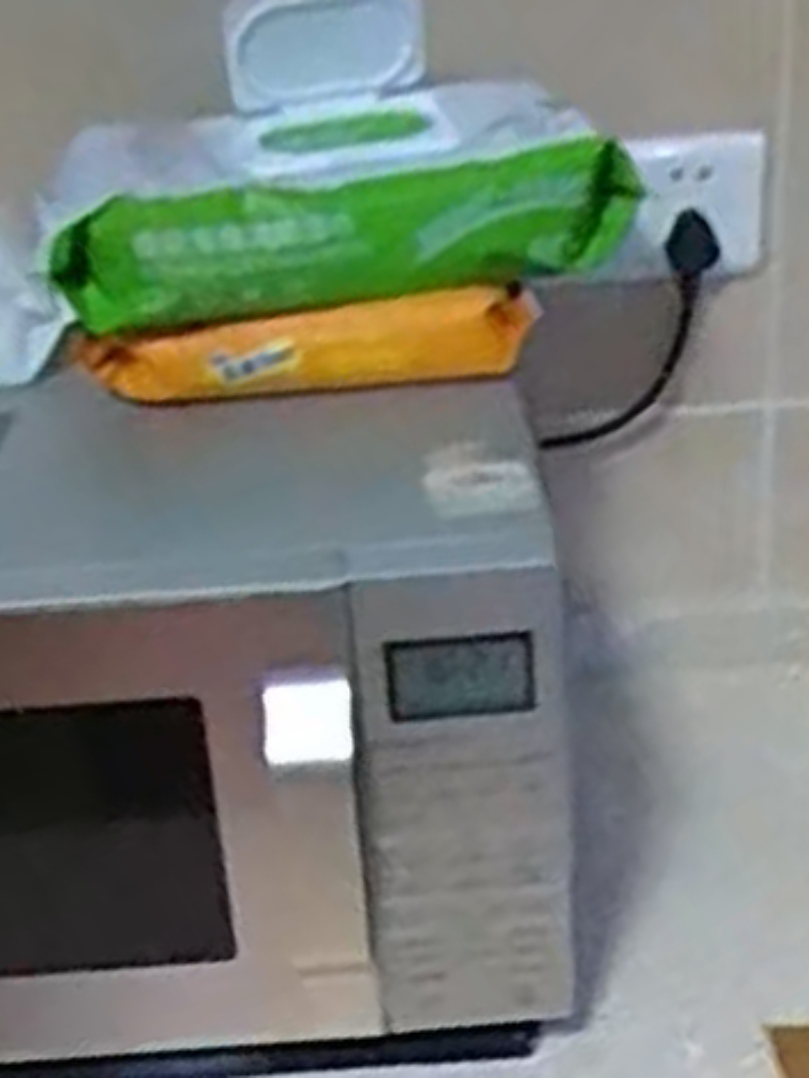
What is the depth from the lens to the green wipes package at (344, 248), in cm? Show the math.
Edges: (47, 274), (642, 199)
Physical span across the view ~ 30.2 cm
Span in pixels = sqrt((642 - 47)**2 + (274 - 199)**2) = 600 px
Focal length ~ 1680 px
Distance from the camera = focal length * physical span / span in pixels = 1680 * 30.2 / 600 = 84.6 cm
